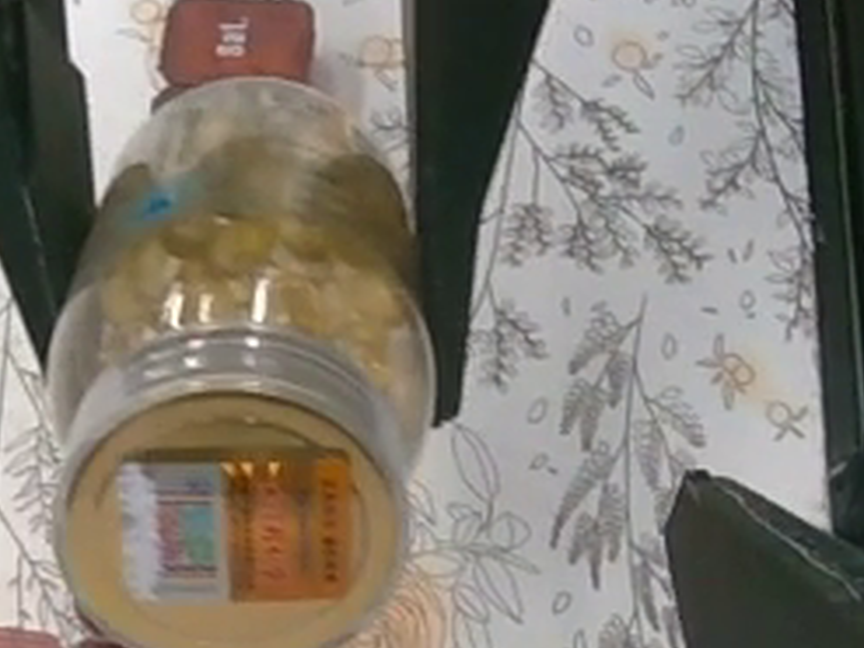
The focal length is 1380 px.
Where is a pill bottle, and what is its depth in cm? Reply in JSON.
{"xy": [243, 352], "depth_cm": 14.8}
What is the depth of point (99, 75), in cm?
38.9
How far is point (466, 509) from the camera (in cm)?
32.8
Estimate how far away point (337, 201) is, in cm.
18.3
